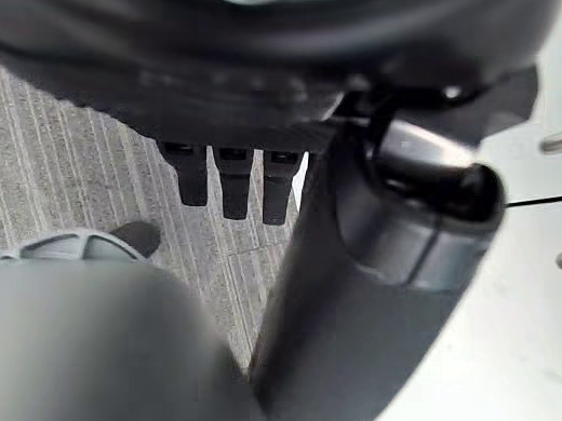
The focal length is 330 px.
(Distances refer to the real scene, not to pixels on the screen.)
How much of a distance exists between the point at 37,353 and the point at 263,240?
0.55 m

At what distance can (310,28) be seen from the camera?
0.04 meters

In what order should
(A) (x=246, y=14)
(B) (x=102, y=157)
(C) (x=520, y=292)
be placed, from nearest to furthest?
1. (A) (x=246, y=14)
2. (C) (x=520, y=292)
3. (B) (x=102, y=157)

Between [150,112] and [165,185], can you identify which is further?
[165,185]

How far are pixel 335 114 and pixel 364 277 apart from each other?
1.16 inches

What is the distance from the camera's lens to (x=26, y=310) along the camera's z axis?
0.10 meters

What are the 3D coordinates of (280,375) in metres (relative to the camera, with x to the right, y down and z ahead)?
(0.000, 0.040, 0.078)

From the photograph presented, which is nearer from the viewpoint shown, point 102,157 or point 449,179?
point 449,179

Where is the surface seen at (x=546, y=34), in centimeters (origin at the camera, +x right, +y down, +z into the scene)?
(4.0, -2.7, 5.0)

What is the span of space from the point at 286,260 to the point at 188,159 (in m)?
0.07

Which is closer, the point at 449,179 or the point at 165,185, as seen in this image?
the point at 449,179

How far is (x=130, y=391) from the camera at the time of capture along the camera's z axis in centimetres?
8.3

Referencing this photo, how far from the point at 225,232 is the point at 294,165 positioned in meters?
0.52

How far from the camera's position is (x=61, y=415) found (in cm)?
7.1

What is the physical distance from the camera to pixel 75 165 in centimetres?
56.6

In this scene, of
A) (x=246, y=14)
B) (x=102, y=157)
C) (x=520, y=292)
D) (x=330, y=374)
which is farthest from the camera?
(x=102, y=157)

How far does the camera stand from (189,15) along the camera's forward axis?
0.04m

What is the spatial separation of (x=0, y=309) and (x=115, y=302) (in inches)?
1.19

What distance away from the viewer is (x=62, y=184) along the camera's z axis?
56.0 cm

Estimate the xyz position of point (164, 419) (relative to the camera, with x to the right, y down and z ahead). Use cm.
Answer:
(-3.0, 5.3, 8.1)

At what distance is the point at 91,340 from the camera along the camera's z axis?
91 millimetres

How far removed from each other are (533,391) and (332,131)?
1.013 feet

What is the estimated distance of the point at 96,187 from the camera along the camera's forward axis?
0.57m
